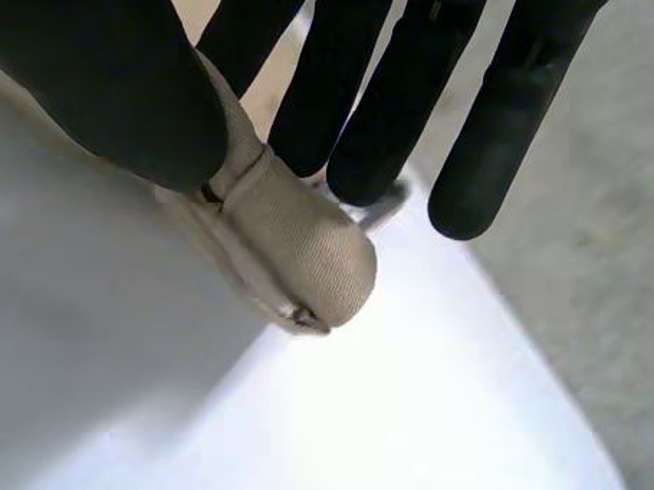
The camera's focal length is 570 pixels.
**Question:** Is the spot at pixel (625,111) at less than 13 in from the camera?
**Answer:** no

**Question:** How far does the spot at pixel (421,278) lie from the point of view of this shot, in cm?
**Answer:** 47 cm.

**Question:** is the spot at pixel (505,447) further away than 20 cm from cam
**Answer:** yes

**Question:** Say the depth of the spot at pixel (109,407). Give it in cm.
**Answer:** About 18 cm.

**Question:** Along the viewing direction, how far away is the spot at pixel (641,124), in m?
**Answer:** I'd estimate 0.55 m.

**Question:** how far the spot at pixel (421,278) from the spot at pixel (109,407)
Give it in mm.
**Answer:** It comes to 326 mm.

